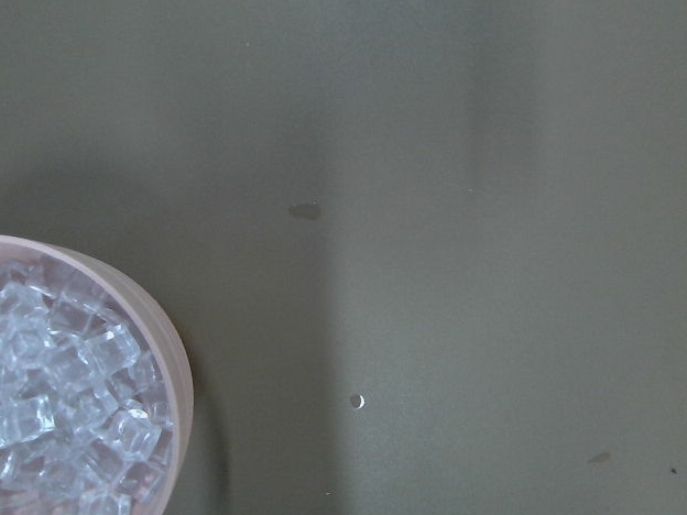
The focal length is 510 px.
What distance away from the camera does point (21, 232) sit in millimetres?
364

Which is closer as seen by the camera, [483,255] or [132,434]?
[132,434]

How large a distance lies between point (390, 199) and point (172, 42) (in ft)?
0.596

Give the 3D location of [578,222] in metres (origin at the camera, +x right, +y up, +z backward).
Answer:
(0.154, 0.023, -0.333)

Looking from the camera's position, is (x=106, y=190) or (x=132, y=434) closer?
(x=132, y=434)

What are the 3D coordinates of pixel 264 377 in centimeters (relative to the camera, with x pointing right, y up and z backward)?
(-5.5, -8.5, -35.9)

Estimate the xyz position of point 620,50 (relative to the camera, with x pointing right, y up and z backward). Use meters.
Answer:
(0.176, 0.132, -0.323)

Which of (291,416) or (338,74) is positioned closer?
(338,74)

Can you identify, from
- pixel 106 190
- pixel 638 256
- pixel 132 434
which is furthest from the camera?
pixel 106 190

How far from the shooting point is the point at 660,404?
1.113 feet

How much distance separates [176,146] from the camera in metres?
0.350

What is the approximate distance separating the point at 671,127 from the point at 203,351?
34.6 cm

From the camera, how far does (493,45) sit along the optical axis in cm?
32.9

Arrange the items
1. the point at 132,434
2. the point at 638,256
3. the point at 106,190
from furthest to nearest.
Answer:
the point at 106,190 > the point at 638,256 > the point at 132,434

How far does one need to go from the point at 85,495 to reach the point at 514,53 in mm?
386

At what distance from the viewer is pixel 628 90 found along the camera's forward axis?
1.064 feet

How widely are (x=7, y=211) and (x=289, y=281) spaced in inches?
8.20

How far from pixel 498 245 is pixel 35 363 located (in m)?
0.297

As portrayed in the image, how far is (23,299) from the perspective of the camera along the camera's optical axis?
30.4cm

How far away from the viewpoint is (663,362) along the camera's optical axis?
0.337 metres

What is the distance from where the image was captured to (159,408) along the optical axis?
0.311 metres

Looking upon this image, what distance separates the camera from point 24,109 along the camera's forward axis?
35.6 cm

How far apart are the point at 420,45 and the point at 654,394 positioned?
27.9cm
